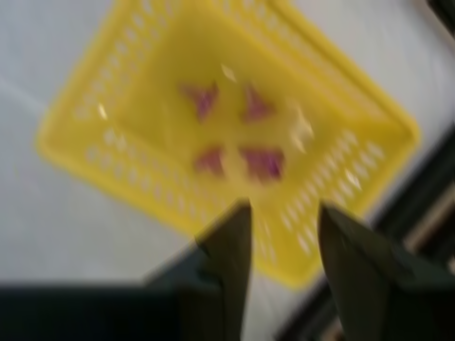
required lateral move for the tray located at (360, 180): right
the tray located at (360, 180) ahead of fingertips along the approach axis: 68 millimetres
